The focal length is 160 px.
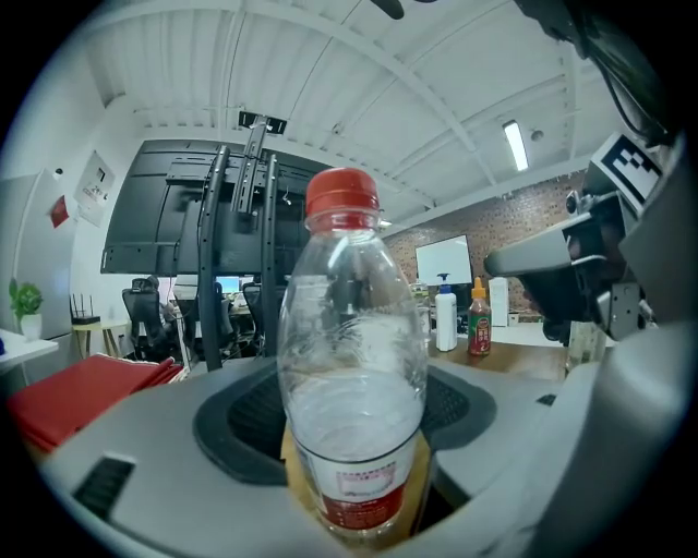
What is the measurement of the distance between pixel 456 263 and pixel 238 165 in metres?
3.66

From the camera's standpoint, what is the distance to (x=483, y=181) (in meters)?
2.89

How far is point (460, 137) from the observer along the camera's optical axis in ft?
5.54

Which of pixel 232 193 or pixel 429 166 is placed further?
pixel 429 166

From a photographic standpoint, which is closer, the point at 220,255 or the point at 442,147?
the point at 220,255

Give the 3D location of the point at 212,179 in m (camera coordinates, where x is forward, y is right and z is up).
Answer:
(0.488, -0.536, 0.385)

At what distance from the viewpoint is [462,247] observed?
2912 millimetres

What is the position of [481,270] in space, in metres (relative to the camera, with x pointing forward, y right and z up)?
(3.140, 2.977, 0.134)

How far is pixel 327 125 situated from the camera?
178.3cm

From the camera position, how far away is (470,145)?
1.79m

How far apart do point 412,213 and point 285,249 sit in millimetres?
4887

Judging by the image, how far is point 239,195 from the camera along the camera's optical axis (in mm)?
582

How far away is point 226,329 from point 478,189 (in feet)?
18.45

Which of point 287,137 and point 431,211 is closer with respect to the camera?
point 287,137

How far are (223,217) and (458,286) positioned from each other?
3.73m

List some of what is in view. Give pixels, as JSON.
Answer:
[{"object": "clear red-capped bottle", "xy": [351, 360]}]

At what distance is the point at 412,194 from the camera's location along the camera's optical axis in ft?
11.45

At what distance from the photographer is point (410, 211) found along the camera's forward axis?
4.66 metres
